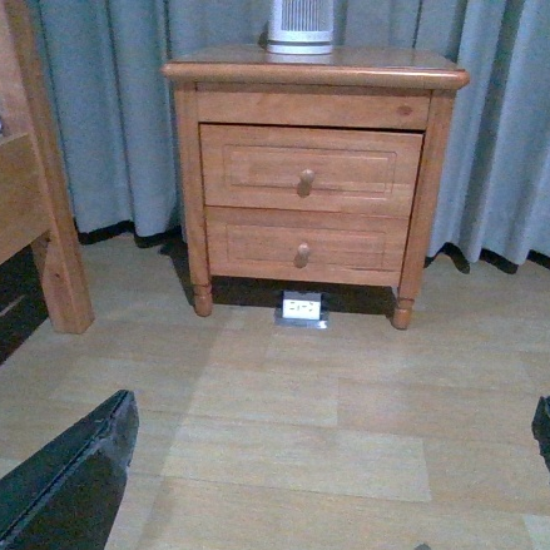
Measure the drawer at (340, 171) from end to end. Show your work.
Real size ≈ 36.8 cm
Endpoints: (204, 164), (416, 175)
Size in pixels = √((416 − 204)² + (175 − 164)²) = 212 px
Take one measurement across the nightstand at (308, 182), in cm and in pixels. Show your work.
Real size ≈ 44.5 cm
Endpoints: (182, 174), (437, 191)
Size in pixels = √((437 − 182)² + (191 − 174)²) = 256 px
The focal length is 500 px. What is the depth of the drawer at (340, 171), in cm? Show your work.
Depth = focal length × real size / size in pixels = 500 × 36.8 / 212 = 86.8 cm
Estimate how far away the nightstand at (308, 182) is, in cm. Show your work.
Depth = focal length × real size / size in pixels = 500 × 44.5 / 256 = 86.9 cm
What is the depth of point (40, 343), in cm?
100.0
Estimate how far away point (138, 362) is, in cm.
95.2
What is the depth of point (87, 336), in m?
1.026
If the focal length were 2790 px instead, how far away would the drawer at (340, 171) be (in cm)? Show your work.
Depth = focal length × real size / size in pixels = 2790 × 36.8 / 212 = 484.3 cm
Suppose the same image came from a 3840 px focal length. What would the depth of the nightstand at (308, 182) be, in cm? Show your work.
Depth = focal length × real size / size in pixels = 3840 × 44.5 / 256 = 667.5 cm
